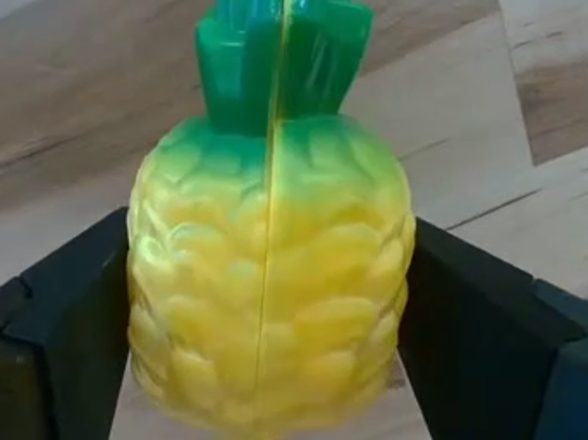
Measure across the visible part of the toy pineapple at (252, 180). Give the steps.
Actual size ≈ 4.1 cm
Edges: (134, 180), (406, 180)
Size in the image = 406 - 134 = 272 px
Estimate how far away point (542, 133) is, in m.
0.111
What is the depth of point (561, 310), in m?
0.066
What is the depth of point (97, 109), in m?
0.105
